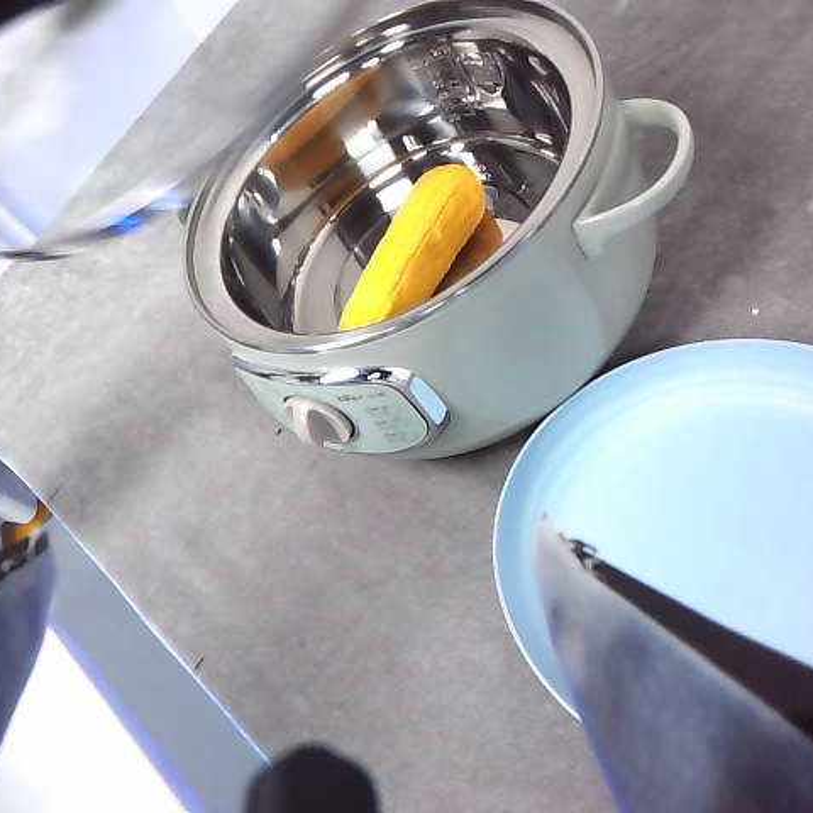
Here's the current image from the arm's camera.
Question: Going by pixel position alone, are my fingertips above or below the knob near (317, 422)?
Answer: In the picture, the fingertips are below the knob near (317, 422).

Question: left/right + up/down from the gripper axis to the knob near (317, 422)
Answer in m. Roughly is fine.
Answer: The in-plane displacement from the gripper axis to the knob near (317, 422) amounts to 0.01 m to the right and 0.08 m down.

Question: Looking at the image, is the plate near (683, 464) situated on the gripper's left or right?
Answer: Confirmed: right.

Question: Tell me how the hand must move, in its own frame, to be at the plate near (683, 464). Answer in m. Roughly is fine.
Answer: You'd move 0.19 m to the right, 0.09 m down and 0.22 m forward.

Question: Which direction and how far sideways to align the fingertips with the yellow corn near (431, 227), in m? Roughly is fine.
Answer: Something like 0.07 m to the right.

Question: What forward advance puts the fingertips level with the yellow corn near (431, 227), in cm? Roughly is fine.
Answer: 32 cm ahead.

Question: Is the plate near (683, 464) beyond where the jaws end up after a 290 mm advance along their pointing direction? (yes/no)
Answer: no

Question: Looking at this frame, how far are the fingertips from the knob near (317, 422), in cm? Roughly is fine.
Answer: My estimate: 26 cm.

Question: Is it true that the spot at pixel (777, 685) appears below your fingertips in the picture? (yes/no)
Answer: Yes.

